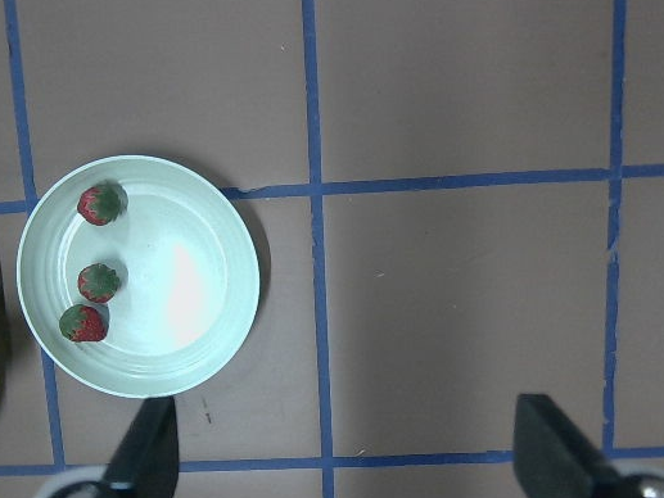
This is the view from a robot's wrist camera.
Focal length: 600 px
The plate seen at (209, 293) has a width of 20 cm.
